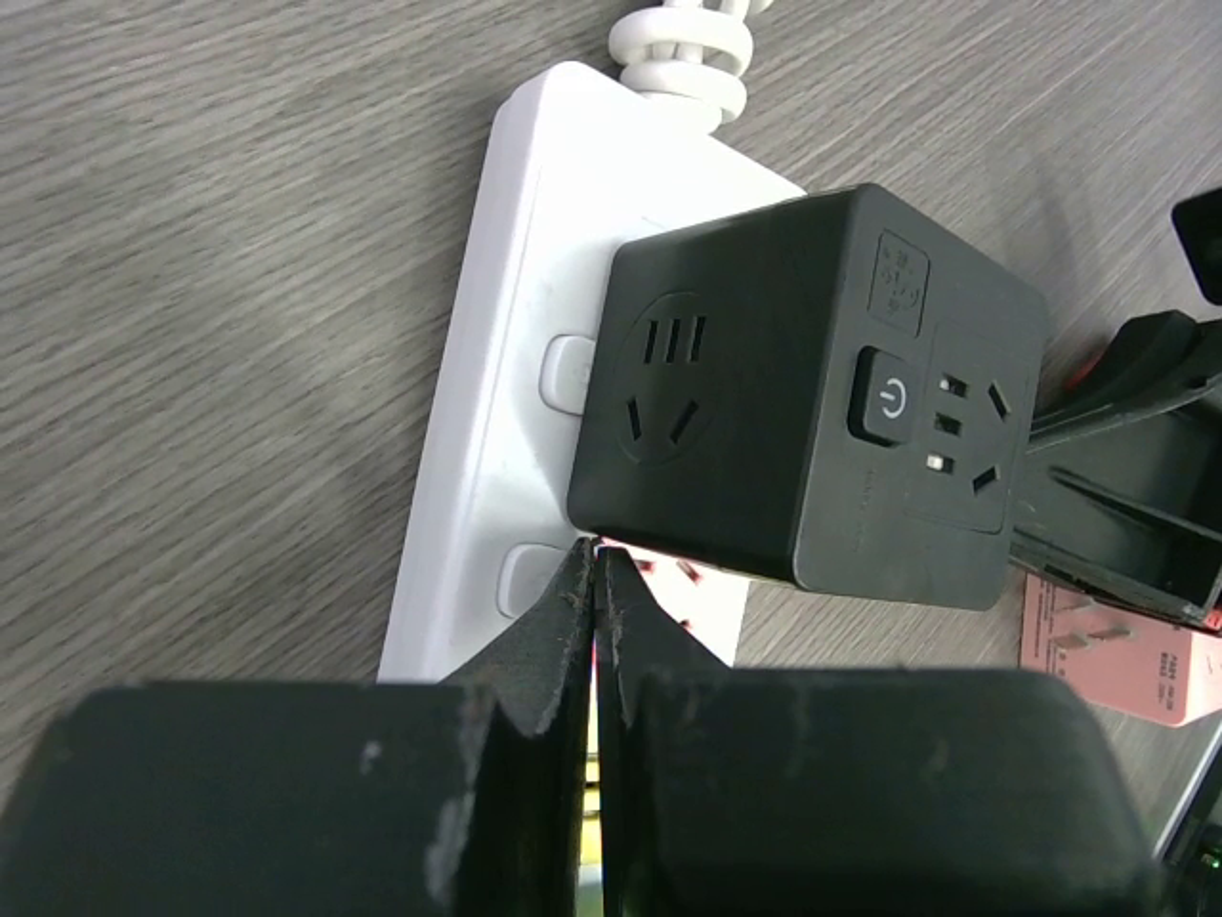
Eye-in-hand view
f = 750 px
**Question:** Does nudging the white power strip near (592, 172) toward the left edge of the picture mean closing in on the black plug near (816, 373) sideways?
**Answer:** no

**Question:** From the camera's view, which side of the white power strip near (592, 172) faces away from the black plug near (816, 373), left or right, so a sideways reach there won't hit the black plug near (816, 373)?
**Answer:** left

